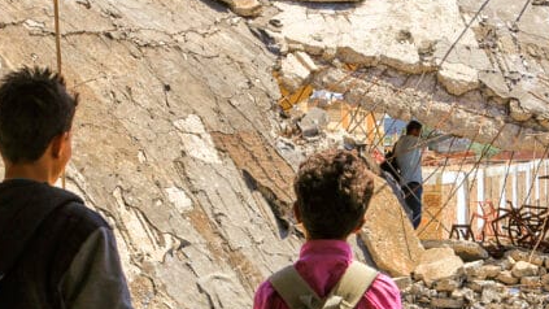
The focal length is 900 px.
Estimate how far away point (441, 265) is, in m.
6.49
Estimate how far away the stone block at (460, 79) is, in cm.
668.8
